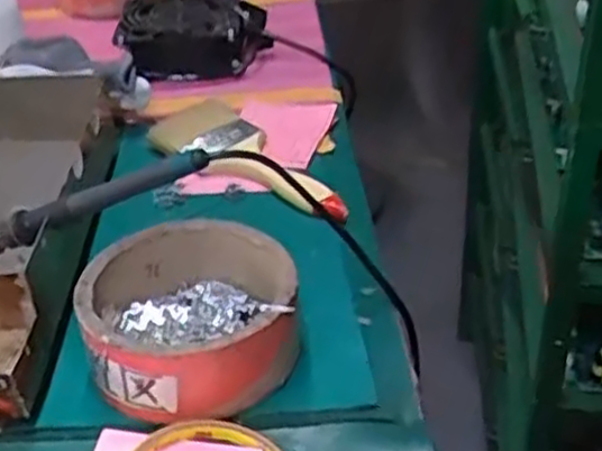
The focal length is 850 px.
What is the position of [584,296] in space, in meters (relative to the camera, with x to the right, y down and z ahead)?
(0.229, 0.058, 0.695)

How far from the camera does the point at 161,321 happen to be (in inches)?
19.80

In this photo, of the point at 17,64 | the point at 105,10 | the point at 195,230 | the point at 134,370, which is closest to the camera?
the point at 134,370

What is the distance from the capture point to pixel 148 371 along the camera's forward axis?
0.436 m

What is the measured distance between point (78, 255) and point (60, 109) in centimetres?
19.6

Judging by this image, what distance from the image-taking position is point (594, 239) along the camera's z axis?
0.719 m

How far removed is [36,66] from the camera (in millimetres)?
693

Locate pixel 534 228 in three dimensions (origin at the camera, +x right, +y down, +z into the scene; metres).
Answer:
(0.241, 0.003, 0.889)

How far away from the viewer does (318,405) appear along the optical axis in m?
0.462

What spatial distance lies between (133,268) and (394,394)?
0.172 m

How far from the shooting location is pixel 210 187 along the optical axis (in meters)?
0.649

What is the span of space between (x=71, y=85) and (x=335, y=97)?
0.228m

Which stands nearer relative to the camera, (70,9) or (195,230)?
(195,230)

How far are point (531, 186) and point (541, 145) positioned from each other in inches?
2.20

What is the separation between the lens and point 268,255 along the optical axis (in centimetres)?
50.7

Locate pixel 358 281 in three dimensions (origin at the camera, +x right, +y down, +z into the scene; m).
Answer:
(0.037, 0.036, 0.550)

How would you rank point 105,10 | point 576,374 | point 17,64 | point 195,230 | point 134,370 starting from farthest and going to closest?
point 105,10
point 576,374
point 17,64
point 195,230
point 134,370

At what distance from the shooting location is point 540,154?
0.833 m

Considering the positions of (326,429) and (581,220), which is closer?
(326,429)

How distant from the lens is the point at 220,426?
1.448ft

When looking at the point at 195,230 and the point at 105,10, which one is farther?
the point at 105,10

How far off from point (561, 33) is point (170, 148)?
0.354 m

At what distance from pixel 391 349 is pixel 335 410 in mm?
59
